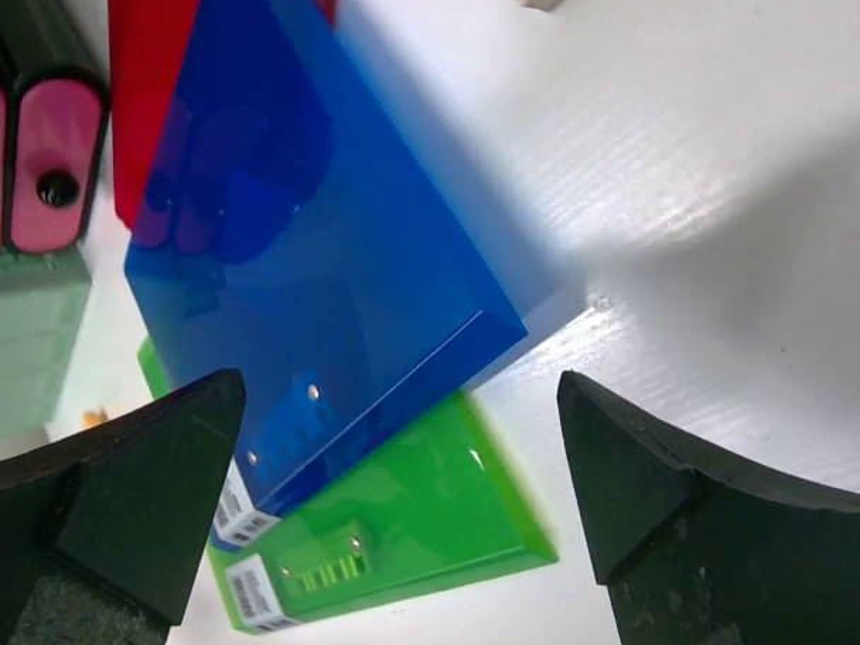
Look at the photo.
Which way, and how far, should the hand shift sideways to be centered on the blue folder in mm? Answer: Should be 50 mm to the left.
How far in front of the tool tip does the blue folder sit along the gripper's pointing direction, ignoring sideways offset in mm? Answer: It's 105 mm.
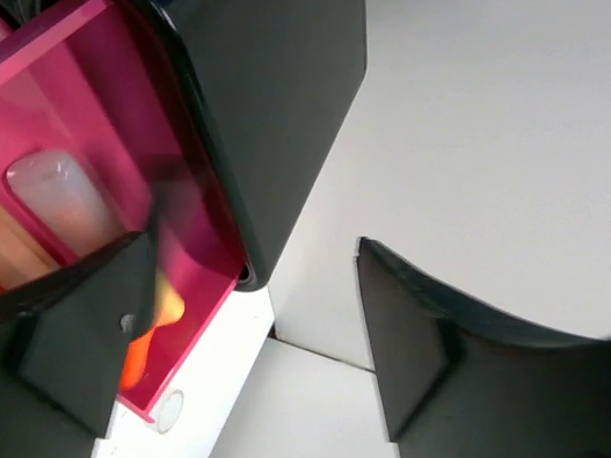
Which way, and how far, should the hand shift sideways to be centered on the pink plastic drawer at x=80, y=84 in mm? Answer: Should be 59 mm to the left.
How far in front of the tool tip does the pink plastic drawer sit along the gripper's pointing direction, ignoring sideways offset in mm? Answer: It's 46 mm.
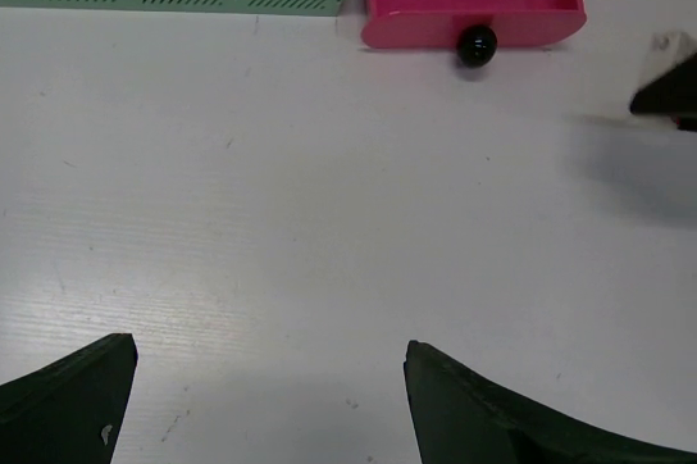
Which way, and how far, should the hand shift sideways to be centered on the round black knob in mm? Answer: Should be 149 mm to the right.
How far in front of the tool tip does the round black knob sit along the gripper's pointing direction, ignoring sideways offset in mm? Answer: It's 306 mm.
